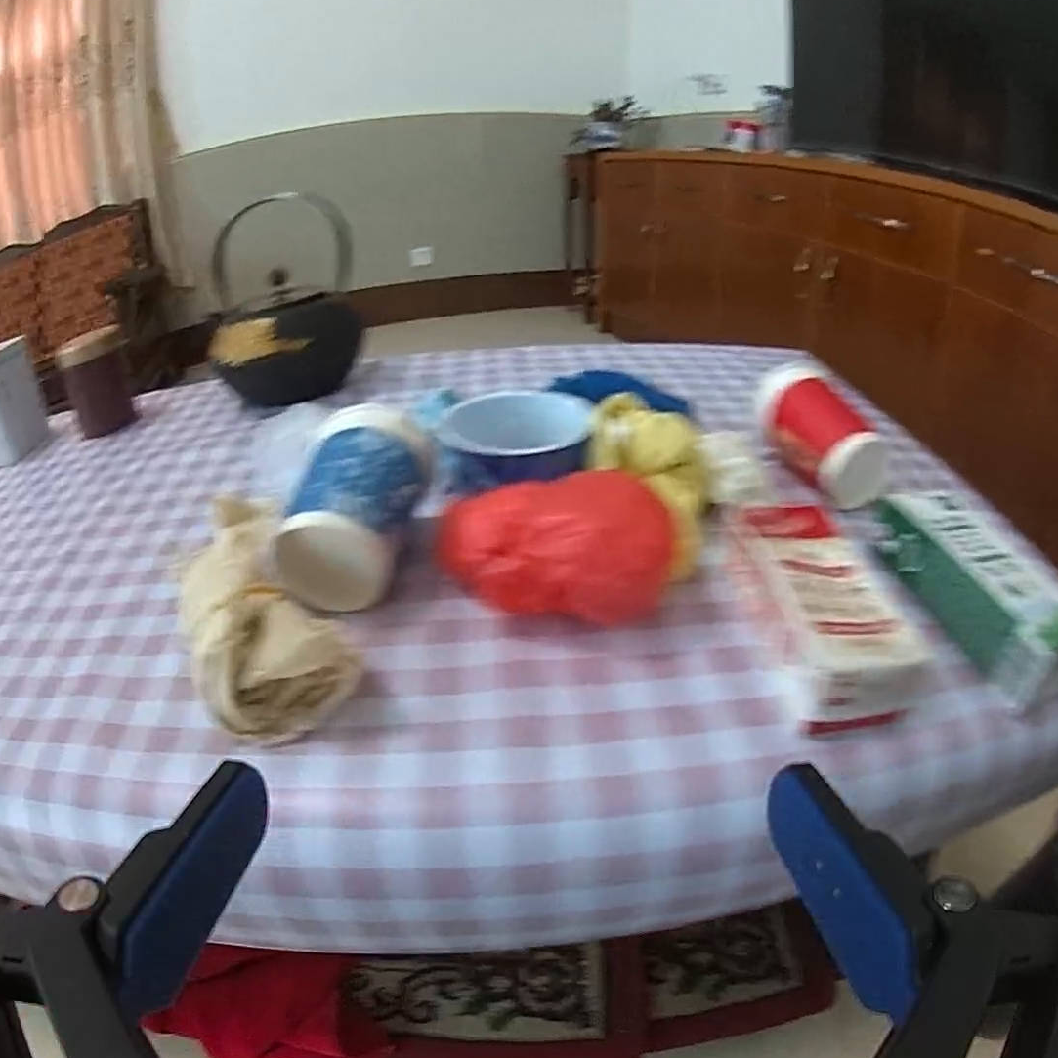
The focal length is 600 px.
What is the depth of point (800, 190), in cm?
106.1
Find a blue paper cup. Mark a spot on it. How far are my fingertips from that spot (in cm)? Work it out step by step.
Where the fingertips would meet: pixel (509, 751), depth ~ 13.1 cm
Blue paper cup: pixel (362, 484), depth ~ 25.1 cm
Forward = object depth - fingertip depth = 25.1 - 13.1 = 12.0 cm
Right of the fingertips ~ -6.4 cm
Down from the fingertips ~ -8.3 cm
Total distance = sqrt(forward**2 + right**2 + down**2) = sqrt(12.0**2 + (-6.4)**2 + (-8.3)**2) = 15.9 cm
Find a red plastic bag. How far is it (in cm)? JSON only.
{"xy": [579, 545], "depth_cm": 22.1}
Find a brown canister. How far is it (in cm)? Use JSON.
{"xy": [91, 360], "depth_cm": 44.1}
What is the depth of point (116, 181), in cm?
162.3
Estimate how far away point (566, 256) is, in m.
2.49
